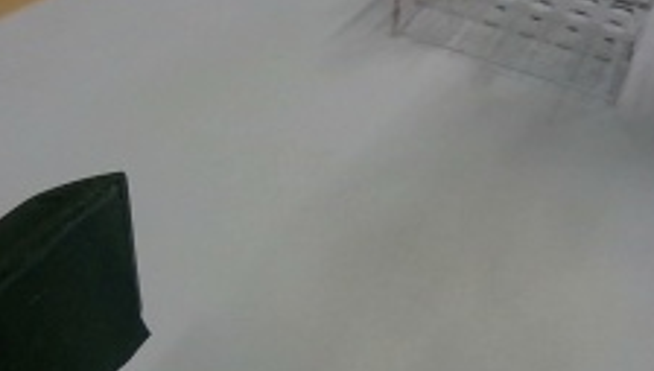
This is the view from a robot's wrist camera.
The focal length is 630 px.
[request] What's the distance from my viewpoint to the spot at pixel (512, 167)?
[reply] 13.3in
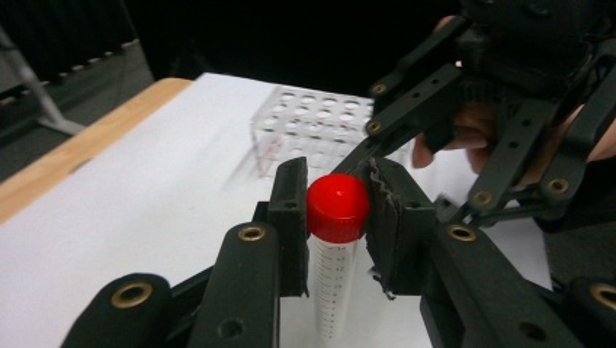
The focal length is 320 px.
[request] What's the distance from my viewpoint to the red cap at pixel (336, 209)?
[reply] 3.4in
